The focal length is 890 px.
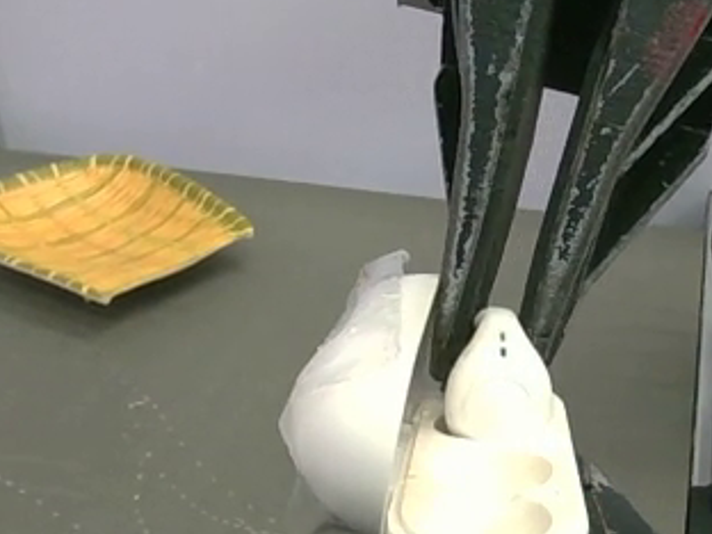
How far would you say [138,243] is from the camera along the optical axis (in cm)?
68.9

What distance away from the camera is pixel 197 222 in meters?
0.687

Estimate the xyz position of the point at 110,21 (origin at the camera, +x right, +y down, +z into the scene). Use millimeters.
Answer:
(-220, -221, 881)

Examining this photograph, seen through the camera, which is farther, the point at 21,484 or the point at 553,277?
the point at 21,484

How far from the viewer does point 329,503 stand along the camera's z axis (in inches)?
3.98

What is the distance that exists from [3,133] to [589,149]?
945 mm

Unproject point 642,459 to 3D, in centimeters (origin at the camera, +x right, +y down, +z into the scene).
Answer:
(15.3, 10.3, 45.6)

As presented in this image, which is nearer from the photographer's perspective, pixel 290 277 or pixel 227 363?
pixel 227 363

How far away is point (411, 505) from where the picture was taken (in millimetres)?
102

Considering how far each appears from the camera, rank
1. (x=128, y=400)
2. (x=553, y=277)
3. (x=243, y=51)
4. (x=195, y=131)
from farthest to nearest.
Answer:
(x=195, y=131) > (x=243, y=51) > (x=128, y=400) > (x=553, y=277)

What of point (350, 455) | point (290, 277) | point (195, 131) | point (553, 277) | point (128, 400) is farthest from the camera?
point (195, 131)

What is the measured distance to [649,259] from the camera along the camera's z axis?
25.88 inches

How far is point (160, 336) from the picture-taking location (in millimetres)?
592

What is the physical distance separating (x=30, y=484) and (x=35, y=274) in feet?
0.597

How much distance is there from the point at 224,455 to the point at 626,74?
0.388 meters

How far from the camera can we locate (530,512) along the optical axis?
10.1cm

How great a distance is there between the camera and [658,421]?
0.483m

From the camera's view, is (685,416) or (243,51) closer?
(685,416)

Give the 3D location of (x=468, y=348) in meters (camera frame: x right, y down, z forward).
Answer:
(0.016, 0.012, 0.128)

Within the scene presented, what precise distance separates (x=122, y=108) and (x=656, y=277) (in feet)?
1.801

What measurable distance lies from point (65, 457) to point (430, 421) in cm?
40.8

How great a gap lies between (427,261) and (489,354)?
0.547 meters

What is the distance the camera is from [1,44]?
937 millimetres
